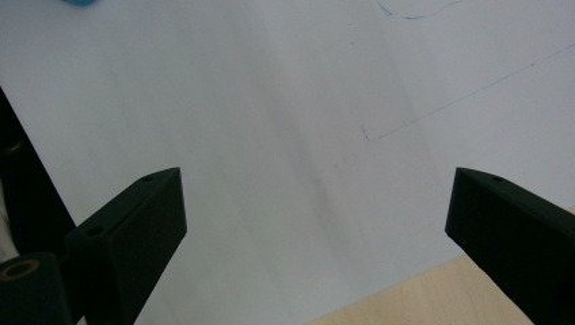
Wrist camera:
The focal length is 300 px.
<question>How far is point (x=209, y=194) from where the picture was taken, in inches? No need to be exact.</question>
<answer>Maybe 9in.</answer>
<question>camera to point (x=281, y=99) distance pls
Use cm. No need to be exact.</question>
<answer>Point (x=281, y=99) sits about 24cm away.</answer>
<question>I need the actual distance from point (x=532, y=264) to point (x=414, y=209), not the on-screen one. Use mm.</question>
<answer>Roughly 185mm in a straight line.</answer>
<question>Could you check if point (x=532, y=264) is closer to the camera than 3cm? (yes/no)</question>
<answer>no</answer>
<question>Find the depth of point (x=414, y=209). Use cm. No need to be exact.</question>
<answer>Point (x=414, y=209) sits about 24cm away.</answer>
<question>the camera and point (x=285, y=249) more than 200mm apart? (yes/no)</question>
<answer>yes</answer>
